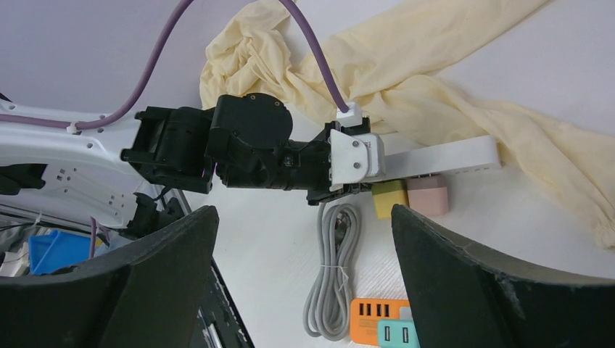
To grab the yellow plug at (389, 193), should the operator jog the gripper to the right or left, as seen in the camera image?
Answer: Right
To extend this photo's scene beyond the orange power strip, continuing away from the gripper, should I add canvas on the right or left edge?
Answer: Right
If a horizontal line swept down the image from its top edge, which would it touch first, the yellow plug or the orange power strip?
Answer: The yellow plug
